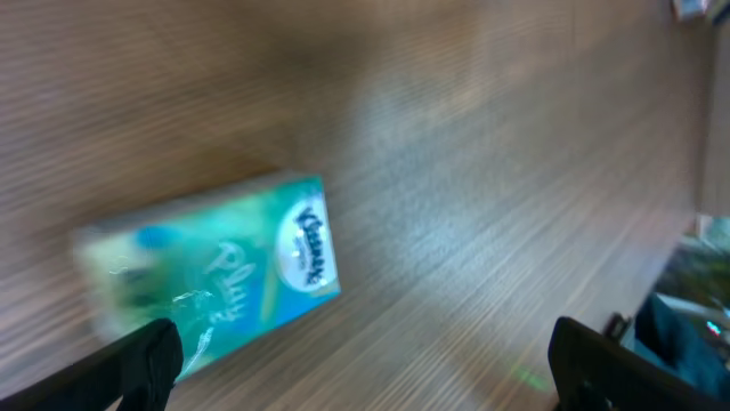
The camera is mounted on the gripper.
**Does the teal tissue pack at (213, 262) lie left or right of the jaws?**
left

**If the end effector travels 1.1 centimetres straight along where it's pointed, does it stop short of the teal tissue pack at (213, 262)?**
yes

